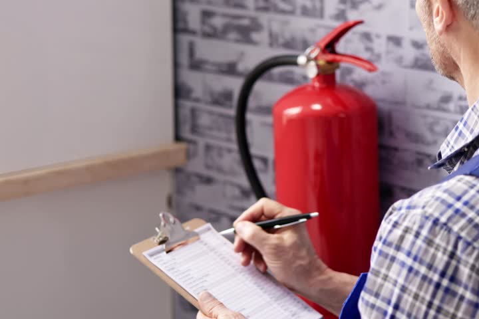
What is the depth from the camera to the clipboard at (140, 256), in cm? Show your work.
Edge pixels: (194, 218), (194, 308)
True span across the line of sight ≈ 12.9 cm
Apparent span = 308 − 218 = 90 px
Focal length ≈ 1280 px
Depth = focal length × true span / apparent span = 1280 × 12.9 / 90 = 183.5 cm
